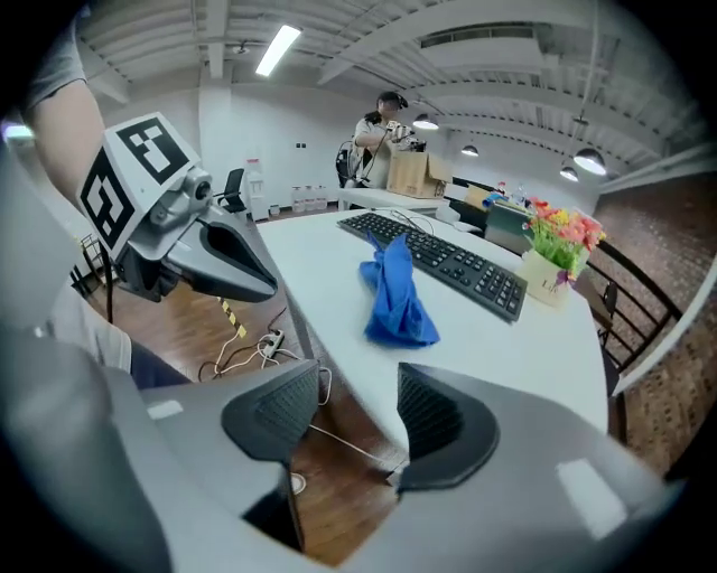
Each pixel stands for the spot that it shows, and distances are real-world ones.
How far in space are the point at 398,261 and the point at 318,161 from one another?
3996mm

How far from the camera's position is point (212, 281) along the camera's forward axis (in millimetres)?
109

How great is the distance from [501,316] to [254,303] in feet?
4.73

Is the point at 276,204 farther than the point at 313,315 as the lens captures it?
Yes

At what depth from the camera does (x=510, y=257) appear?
38.8 centimetres

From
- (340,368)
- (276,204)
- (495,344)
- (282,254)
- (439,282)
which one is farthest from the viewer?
(276,204)

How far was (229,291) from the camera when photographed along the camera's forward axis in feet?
0.41

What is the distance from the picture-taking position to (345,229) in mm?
428

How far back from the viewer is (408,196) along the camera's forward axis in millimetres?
1099

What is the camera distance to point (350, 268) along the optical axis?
283 millimetres

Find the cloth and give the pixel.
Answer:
[398,294]

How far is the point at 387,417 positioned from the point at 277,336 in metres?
1.02

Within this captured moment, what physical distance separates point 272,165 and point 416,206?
3.18 metres

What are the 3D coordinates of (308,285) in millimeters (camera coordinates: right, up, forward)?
(-74, -5, 238)

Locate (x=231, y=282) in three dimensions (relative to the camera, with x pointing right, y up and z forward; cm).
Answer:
(-10.6, 0.0, 12.1)

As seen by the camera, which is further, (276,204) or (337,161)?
(276,204)

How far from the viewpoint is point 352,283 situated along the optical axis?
0.25 m

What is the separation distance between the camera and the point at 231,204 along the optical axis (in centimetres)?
204.4
